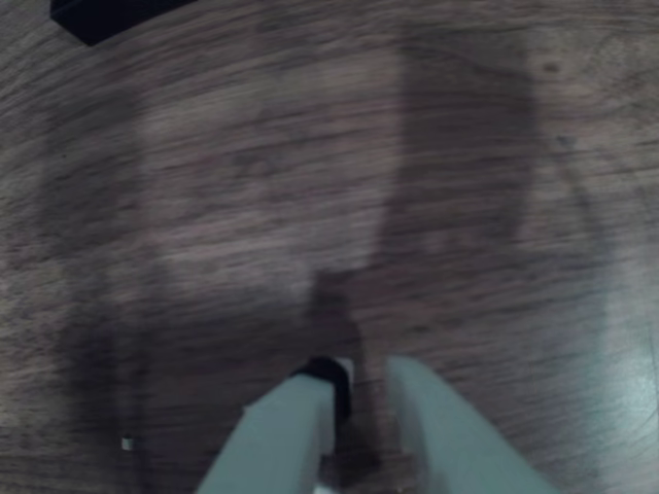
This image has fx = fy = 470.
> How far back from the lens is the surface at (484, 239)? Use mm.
135 millimetres or so.
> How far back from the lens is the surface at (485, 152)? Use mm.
138 millimetres or so.
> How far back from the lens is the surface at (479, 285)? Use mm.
133 millimetres or so.
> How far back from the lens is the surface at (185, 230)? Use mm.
147 millimetres or so.
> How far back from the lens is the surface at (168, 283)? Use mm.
145 millimetres or so.
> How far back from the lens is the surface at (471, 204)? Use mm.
136 millimetres or so.
